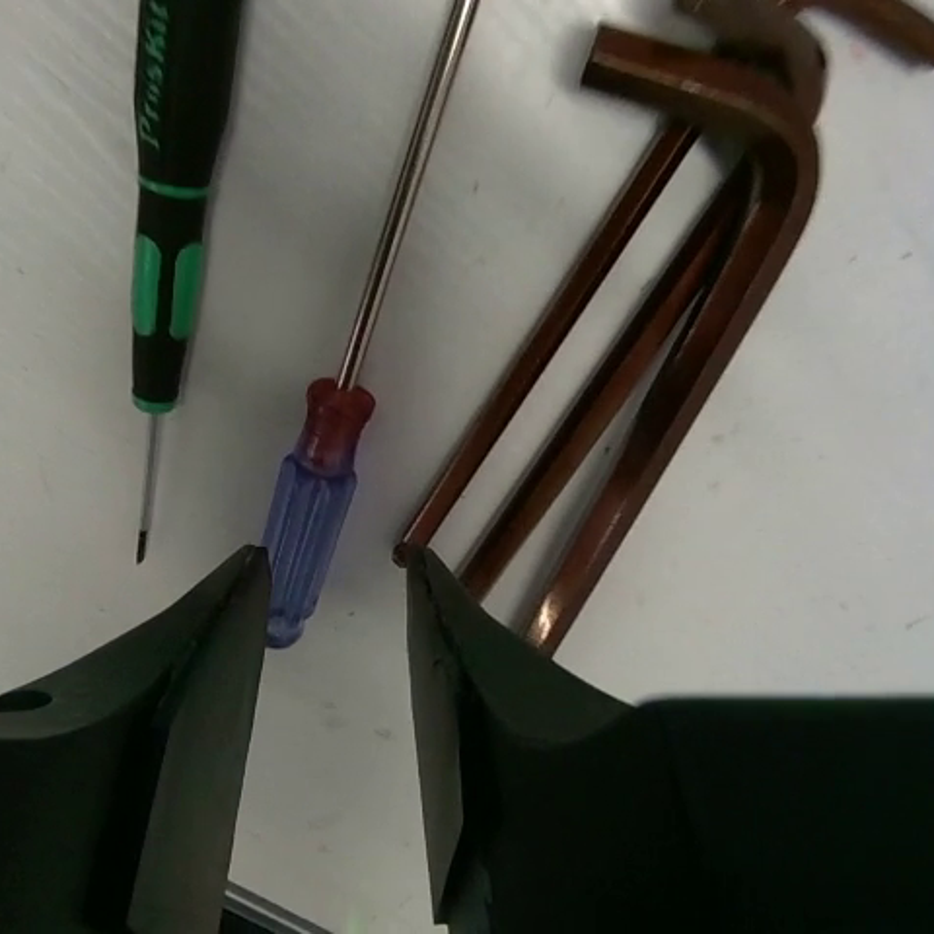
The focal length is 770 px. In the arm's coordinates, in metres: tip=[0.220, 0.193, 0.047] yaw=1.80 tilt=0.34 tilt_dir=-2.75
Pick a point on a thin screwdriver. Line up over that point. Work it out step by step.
Thin screwdriver: pixel (314, 495)
Spot straight below the gripper: (347, 493)
Error right in the image ≈ -0.007 m
Error up in the image ≈ 0.000 m
Image right, in the arm's axes = (cos(yaw), sin(yaw)) = (cos(1.80), sin(1.80)) = (-0.227, 0.974)
Image up, in the arm's axes = (-sin(yaw), cos(yaw)) = (-0.974, -0.227)
Move = error right × image right + error up × image up = -0.007 × (-0.227, 0.974) + 0.000 × (-0.974, -0.227) = (0.002, -0.007) m
Target = tip + move = (0.220, 0.193) + (0.002, -0.007) = (0.222, 0.186) m
Distance to move = √(0.002² + (-0.007)²) = 0.007 m
Lined up before the move (within 0.02 m)? 0.007 < 0.02, so yes
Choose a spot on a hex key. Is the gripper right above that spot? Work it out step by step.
Hex key: pixel (711, 92)
Spot straight below the gripper: (347, 493)
Error right in the image ≈ 0.059 m
Error up in the image ≈ 0.082 m
Image right, in the arm's axes = (cos(yaw), sin(yaw)) = (cos(1.80), sin(1.80)) = (-0.227, 0.974)
Image up, in the arm's axes = (-sin(yaw), cos(yaw)) = (-0.974, -0.227)
Move = error right × image right + error up × image up = 0.059 × (-0.227, 0.974) + 0.082 × (-0.974, -0.227) = (-0.093, 0.039) m
Target = tip + move = (0.220, 0.193) + (-0.093, 0.039) = (0.127, 0.232) m
Distance to move = √((-0.093)² + 0.039²) = 0.101 m
Lined up (within 0.02 m)? 0.101 ≥ 0.02, so no
